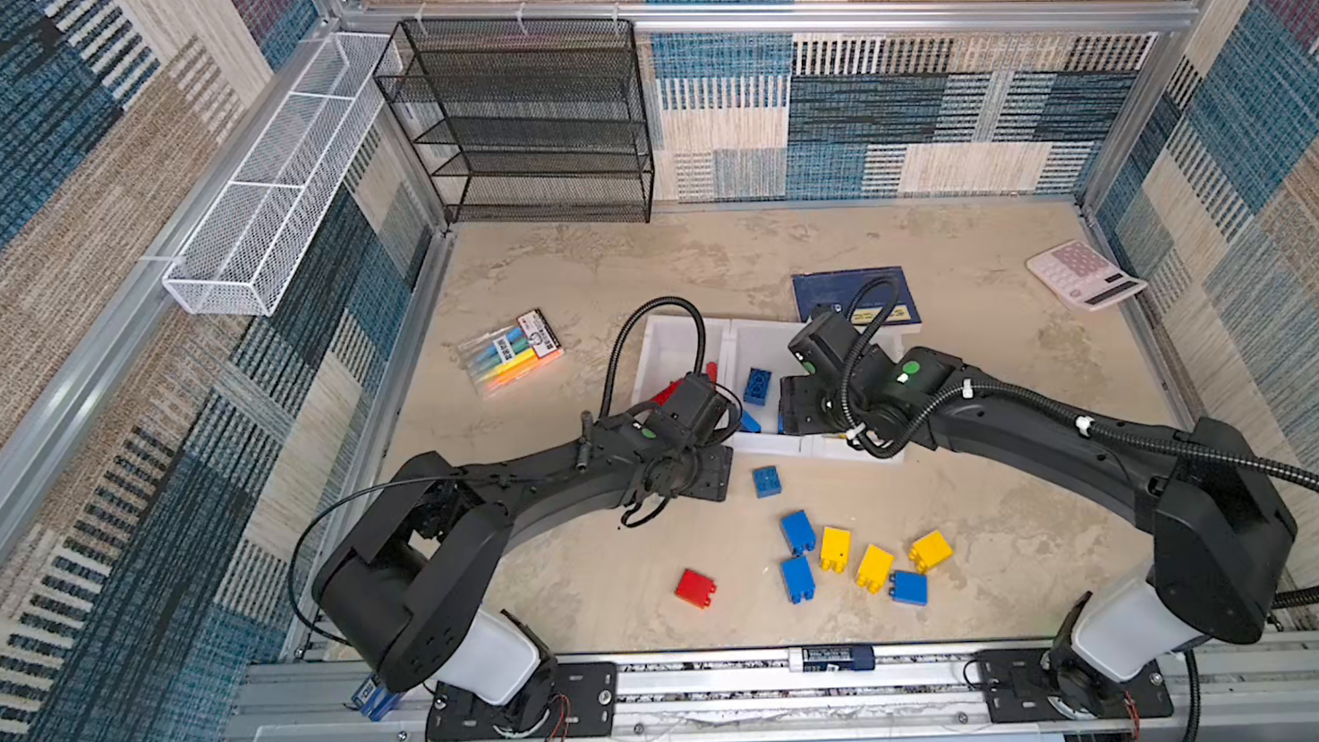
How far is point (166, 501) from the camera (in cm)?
67.5
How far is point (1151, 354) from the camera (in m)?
1.082
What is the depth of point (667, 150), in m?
1.163
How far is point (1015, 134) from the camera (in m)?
1.161
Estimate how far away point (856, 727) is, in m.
0.734
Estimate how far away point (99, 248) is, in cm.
60.5
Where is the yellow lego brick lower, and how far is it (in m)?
(875, 567), 0.815 m
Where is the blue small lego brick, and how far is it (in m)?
(767, 480), 0.893 m
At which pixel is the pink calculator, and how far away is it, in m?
(1093, 281), 1.088 m
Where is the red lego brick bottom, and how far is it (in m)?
(691, 584), 0.819 m
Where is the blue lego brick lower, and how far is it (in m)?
(800, 584), 0.804 m
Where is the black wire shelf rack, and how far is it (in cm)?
(505, 118), 111.2 cm
